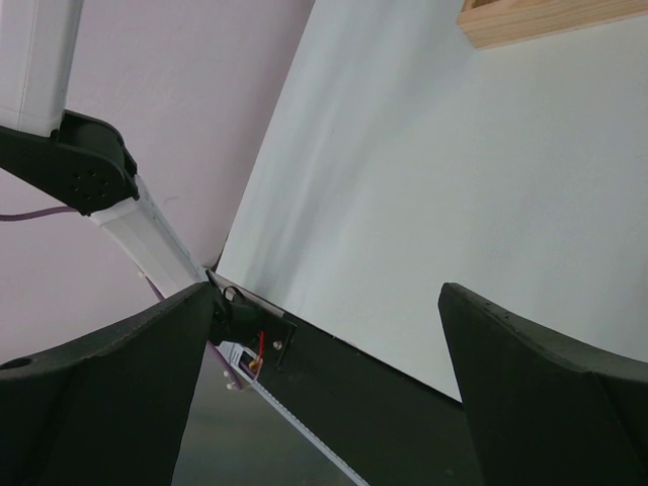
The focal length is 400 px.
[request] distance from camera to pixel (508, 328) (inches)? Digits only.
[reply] 3.8
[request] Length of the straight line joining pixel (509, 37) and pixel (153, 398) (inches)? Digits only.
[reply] 20.5
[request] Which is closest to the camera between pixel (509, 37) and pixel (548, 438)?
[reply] pixel (548, 438)
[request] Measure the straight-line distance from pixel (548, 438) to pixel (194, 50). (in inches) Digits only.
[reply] 36.3
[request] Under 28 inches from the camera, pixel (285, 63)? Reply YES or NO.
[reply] NO
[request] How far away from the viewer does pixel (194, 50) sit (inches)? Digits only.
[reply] 32.2
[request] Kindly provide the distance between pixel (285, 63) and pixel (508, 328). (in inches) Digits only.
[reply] 38.5
